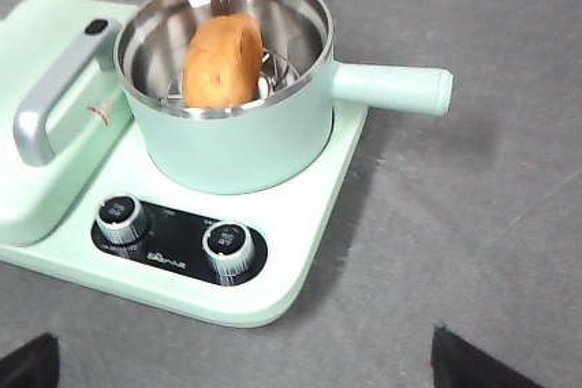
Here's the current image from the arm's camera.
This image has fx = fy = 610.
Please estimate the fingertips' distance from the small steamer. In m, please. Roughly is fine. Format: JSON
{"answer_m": 0.30}
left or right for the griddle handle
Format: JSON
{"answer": "left"}
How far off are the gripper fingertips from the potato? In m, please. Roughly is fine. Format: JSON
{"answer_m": 0.33}
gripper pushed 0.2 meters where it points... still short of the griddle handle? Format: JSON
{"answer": true}
